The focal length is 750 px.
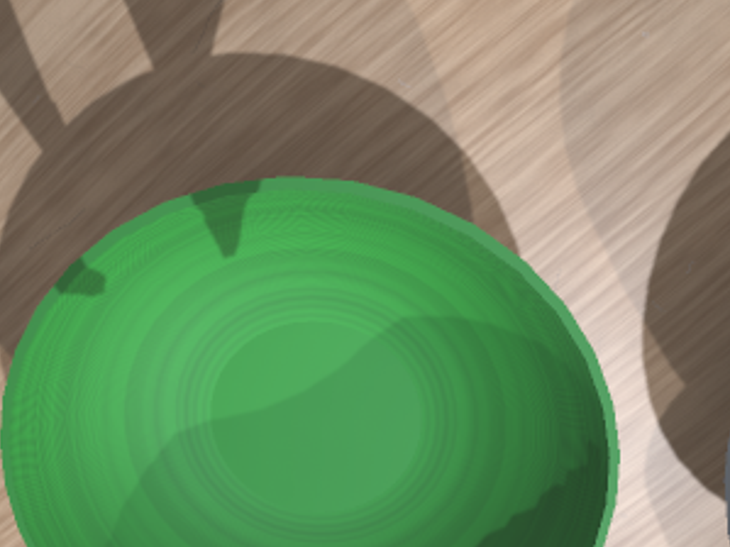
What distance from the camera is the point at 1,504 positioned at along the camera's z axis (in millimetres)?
267

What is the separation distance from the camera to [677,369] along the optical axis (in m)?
0.247

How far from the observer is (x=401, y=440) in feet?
0.823

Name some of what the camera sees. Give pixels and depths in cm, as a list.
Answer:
- bowl (308, 445): 25.2 cm

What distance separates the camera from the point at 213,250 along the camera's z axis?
216mm
